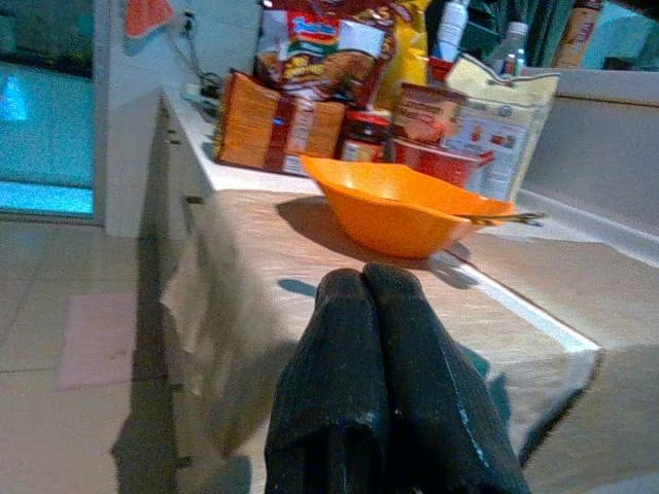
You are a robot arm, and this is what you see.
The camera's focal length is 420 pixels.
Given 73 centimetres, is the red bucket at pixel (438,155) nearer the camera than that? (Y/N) Y
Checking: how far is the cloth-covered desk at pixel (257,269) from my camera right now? 29.4 centimetres
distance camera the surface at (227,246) 35.1 centimetres
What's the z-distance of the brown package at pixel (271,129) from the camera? 56.9 centimetres
